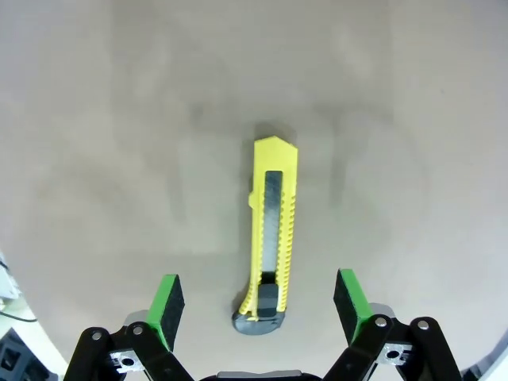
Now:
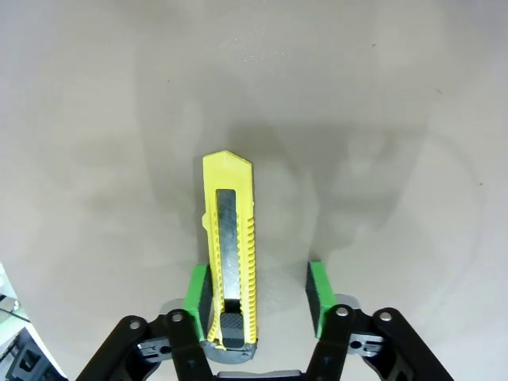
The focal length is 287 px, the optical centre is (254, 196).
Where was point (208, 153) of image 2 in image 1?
[258, 138]
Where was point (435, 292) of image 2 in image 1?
[431, 255]
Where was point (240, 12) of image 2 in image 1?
[291, 14]
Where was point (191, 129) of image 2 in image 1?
[242, 116]
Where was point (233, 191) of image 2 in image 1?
[281, 172]
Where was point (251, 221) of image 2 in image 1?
[293, 198]
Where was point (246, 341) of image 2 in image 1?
[277, 310]
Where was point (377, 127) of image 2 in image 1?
[395, 119]
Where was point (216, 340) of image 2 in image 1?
[248, 312]
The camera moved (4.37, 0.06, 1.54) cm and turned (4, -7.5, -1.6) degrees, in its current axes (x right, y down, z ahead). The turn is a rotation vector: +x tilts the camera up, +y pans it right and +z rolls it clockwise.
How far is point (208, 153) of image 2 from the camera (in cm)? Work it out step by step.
Match in image 1: (258, 138)
Lens distortion: small
With the camera's turn undone = (258, 138) rotated by (-4, 7.5, 1.6) degrees = (297, 159)
Parallax in x = 297 − 208 = 89 px
Pixels from centre = 297 − 254 = 43 px
Depth = (focal length × move right − pixels from centre × move ahead) ÷ parallax = (287 × 4.37 − 43 × 1.54) ÷ 89 = (1254.19 − 66.22) ÷ 89 = 1187.97 ÷ 89 = 13.3 cm
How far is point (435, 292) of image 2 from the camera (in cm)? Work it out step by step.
Match in image 1: (431, 255)
Lens distortion: too large to triangulate
Depth ≈ 15.3 cm
